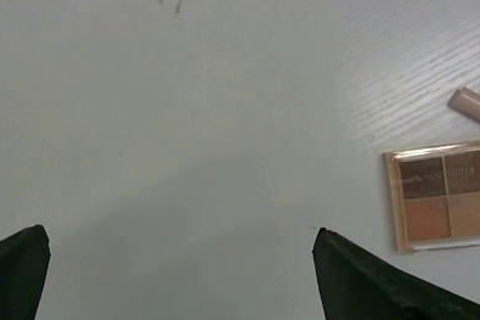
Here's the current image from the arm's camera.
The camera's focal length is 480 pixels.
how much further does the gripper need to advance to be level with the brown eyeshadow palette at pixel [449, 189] 10.4 centimeters
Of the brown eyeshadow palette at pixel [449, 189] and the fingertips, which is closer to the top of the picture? The brown eyeshadow palette at pixel [449, 189]
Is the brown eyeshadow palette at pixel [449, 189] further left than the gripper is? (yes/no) No
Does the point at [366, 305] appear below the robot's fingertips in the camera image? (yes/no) Yes
